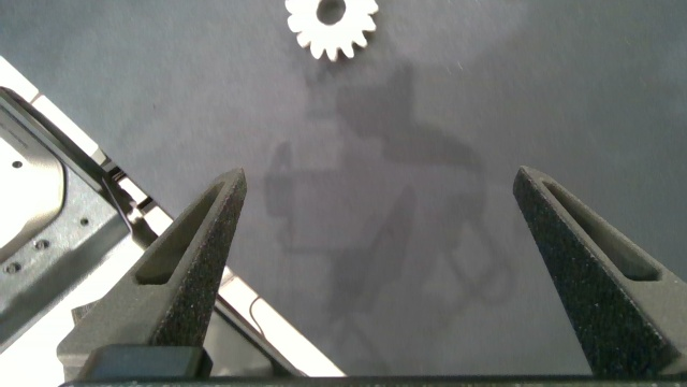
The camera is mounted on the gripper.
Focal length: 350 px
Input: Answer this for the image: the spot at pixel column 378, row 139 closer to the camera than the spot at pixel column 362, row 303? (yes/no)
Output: Yes
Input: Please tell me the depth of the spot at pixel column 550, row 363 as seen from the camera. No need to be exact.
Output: 10 in
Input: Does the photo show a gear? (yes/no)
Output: Yes
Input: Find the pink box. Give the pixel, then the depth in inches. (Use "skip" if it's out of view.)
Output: skip
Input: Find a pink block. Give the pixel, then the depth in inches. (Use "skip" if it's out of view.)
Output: skip
